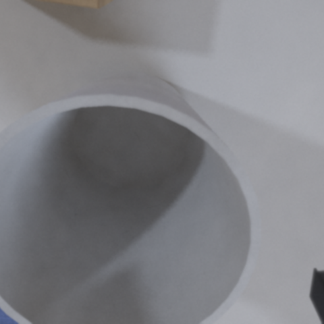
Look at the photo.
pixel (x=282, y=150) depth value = 0.227 m
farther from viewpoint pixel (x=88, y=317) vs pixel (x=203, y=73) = pixel (x=203, y=73)
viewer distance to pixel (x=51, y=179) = 0.192 m
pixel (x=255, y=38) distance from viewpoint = 0.206 m
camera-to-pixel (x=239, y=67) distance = 0.211 m
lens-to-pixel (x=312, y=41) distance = 0.207 m
